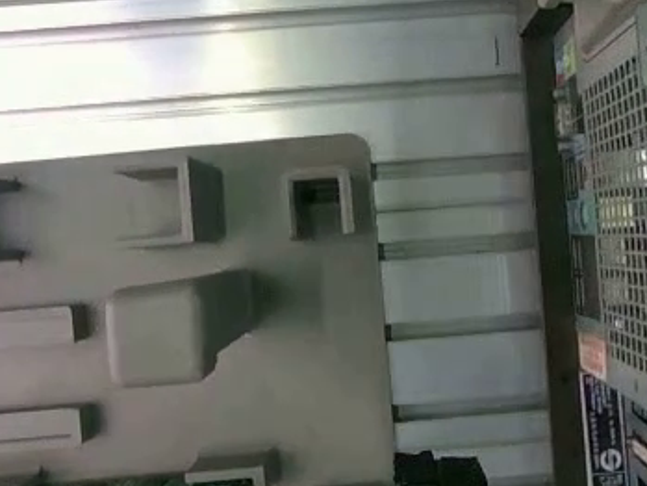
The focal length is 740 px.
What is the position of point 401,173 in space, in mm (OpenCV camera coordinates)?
(39, -34, 361)

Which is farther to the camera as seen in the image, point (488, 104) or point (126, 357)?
point (488, 104)

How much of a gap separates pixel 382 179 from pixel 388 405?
110 millimetres

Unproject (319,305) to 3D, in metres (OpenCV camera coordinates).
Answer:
(-0.001, 0.030, 0.358)

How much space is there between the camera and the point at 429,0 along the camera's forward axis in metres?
0.36

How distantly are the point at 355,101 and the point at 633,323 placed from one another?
0.17 m

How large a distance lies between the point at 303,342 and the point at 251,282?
38 millimetres

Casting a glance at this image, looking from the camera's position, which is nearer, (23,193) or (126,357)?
(126,357)

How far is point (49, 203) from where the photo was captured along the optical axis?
36.5 centimetres

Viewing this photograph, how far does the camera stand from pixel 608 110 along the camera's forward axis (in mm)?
270

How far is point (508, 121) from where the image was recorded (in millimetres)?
356

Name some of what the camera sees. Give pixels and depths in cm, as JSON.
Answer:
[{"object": "grey fixture plate", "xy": [303, 366], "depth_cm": 35.9}]

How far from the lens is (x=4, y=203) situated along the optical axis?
1.205 ft

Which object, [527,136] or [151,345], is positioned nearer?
[151,345]

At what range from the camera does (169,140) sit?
36.9cm

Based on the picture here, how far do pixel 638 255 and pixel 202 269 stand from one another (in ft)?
0.66

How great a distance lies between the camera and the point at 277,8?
36.4cm

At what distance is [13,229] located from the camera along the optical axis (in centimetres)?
36.7
